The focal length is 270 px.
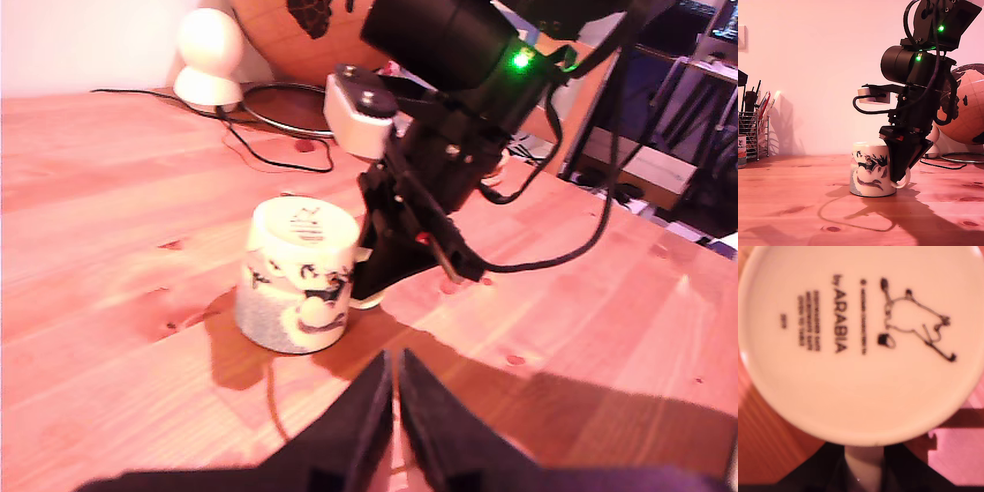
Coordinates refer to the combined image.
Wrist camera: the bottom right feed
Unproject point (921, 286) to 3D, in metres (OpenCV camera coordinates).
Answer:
(0.016, -0.023, 0.076)

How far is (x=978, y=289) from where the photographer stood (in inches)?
2.98

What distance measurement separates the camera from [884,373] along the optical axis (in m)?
0.076

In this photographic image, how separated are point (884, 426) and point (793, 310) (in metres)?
0.041

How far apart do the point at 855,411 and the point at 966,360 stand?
0.110ft

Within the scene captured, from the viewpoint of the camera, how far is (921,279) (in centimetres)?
7.6

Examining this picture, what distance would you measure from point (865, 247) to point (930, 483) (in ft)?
0.225

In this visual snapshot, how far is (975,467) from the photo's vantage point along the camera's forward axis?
6.23 inches

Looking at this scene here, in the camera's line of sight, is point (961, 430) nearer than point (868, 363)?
No

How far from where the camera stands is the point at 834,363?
0.076m

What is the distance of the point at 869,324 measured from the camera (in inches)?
3.00

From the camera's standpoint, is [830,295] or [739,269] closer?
[830,295]

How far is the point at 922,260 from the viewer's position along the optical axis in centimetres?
7.5

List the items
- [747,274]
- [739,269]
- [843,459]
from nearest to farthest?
[747,274]
[843,459]
[739,269]

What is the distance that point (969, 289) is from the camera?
0.076 m

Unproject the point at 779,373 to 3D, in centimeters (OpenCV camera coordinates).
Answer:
(-2.2, 0.1, 7.5)

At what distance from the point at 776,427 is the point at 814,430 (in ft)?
0.304
